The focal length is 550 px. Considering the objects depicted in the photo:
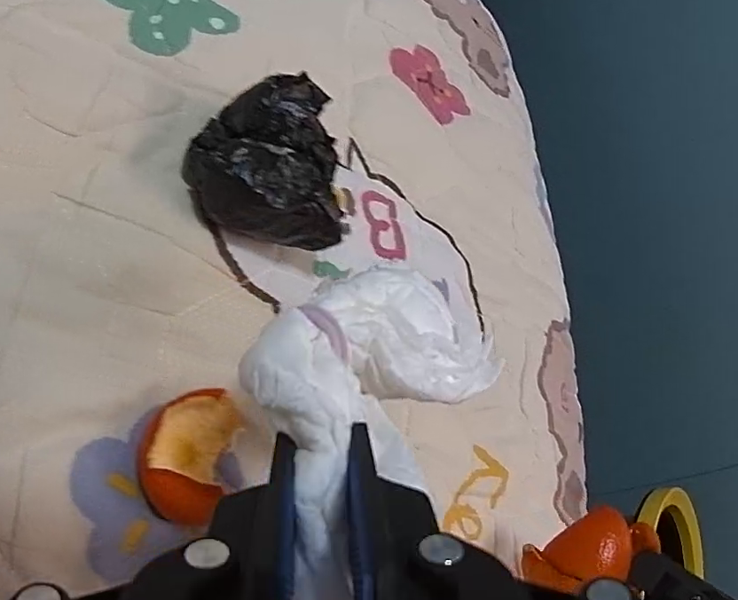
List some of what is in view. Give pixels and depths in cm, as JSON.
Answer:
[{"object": "crumpled white tissue", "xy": [362, 350], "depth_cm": 13.8}, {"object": "crumpled black bag", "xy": [268, 177], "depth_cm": 22.5}]

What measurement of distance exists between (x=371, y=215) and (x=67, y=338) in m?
0.19

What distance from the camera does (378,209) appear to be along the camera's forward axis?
0.33m

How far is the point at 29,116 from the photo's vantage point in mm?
196

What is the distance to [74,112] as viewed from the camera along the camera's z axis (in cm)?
21.2

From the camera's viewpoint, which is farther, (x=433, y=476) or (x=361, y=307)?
(x=433, y=476)

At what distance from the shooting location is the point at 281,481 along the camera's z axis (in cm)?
9.8

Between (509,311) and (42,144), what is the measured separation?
31.5cm

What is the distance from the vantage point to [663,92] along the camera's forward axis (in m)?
0.87

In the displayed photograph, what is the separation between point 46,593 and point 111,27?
0.27 meters

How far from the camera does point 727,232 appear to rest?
2.351 ft

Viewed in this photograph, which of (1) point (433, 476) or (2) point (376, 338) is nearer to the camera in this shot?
(2) point (376, 338)

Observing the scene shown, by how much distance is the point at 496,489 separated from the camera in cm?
31.4

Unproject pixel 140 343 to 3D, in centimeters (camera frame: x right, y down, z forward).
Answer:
(-9.2, 1.7, 20.7)

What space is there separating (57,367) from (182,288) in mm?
66

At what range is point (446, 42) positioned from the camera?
18.25 inches

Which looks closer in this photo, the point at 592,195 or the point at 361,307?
the point at 361,307

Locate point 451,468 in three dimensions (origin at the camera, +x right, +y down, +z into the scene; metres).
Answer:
(0.048, 0.095, 0.299)
